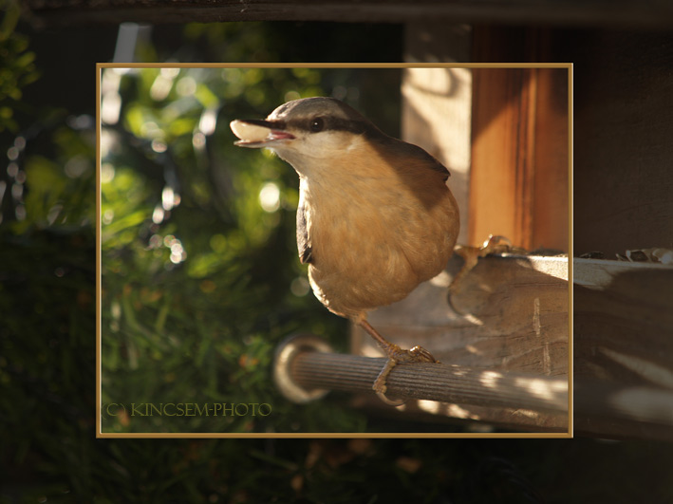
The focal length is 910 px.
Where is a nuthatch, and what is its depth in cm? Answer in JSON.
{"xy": [362, 209], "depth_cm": 31.0}
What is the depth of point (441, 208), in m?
0.320
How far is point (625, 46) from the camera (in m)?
0.331
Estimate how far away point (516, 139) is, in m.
0.340
